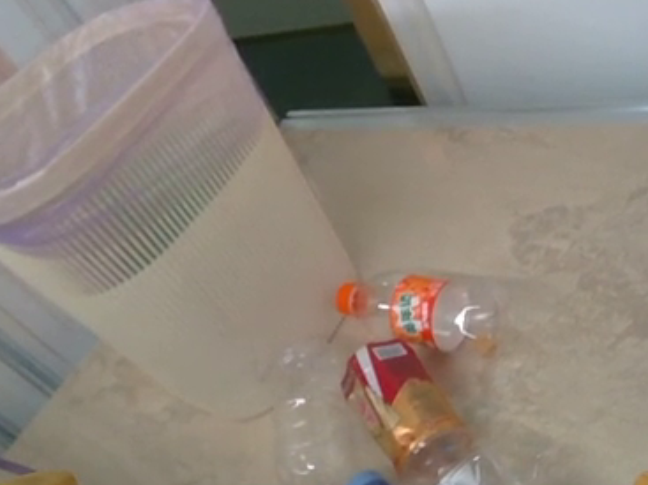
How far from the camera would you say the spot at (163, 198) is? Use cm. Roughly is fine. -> 49 cm
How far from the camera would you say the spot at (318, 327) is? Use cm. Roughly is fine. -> 62 cm
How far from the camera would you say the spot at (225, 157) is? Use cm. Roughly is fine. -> 52 cm
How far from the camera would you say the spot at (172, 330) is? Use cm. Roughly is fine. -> 54 cm
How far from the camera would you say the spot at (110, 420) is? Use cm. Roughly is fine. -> 72 cm
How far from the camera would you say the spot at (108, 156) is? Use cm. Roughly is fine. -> 45 cm
